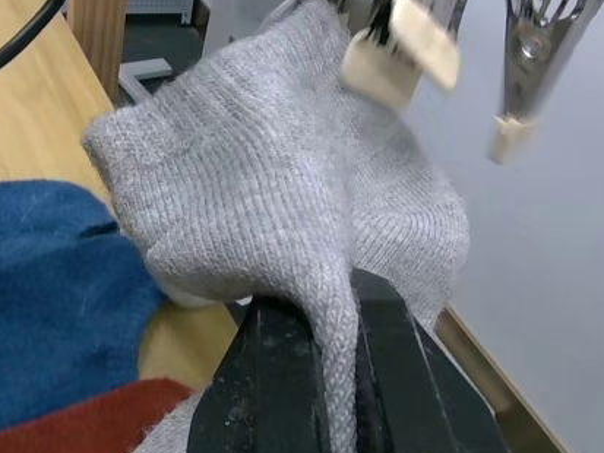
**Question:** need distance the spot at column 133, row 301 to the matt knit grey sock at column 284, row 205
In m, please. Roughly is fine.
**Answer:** Approximately 0.24 m

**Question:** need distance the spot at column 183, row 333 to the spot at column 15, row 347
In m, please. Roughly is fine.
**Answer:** Approximately 0.08 m

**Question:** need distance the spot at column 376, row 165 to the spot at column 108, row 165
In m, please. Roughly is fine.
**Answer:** Approximately 0.06 m

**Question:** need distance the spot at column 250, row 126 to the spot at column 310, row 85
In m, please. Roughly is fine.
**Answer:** Approximately 0.03 m

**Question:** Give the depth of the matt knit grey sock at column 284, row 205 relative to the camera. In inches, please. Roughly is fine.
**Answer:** Approximately 3 in

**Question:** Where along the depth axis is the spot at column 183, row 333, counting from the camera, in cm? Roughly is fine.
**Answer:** Approximately 30 cm

